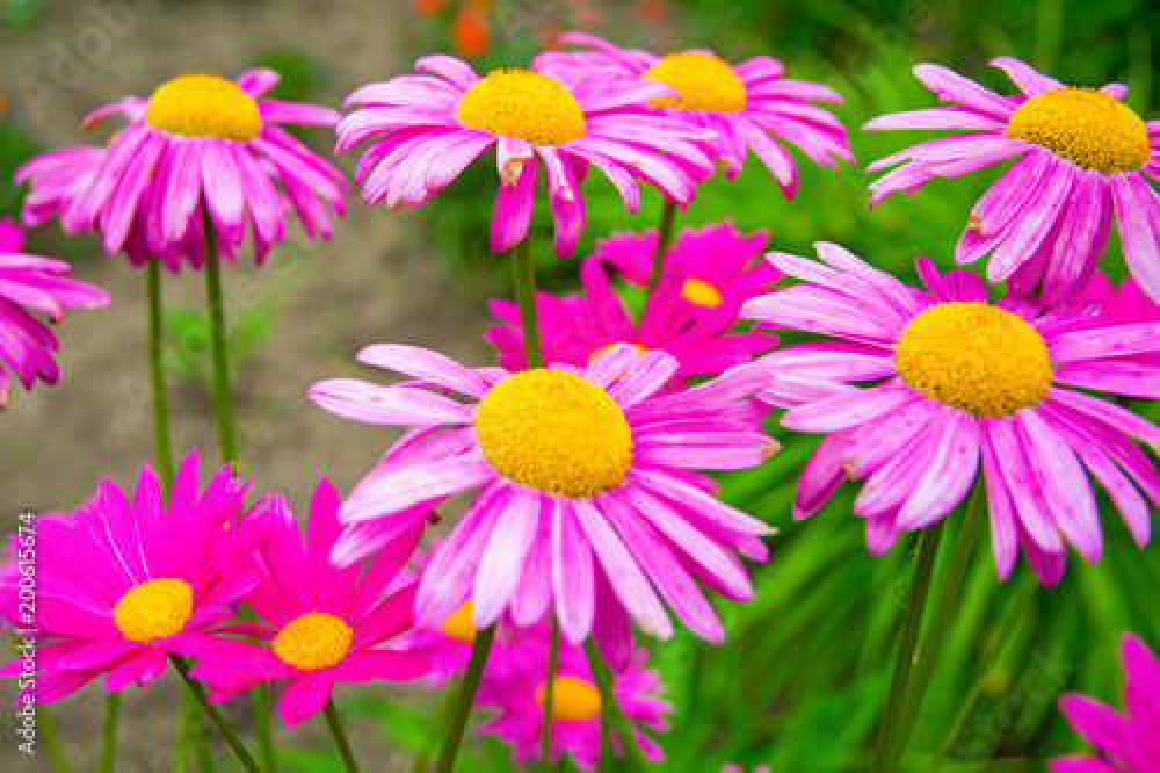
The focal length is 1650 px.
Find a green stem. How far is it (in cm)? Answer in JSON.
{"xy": [940, 616], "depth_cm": 23.9}
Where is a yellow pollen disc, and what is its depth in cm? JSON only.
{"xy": [555, 432], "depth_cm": 22.7}
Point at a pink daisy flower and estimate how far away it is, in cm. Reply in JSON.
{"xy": [562, 488], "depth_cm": 22.6}
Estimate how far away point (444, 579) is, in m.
0.21
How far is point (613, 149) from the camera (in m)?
0.27
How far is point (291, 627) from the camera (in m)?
0.25
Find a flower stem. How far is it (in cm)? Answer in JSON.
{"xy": [465, 697], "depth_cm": 22.3}
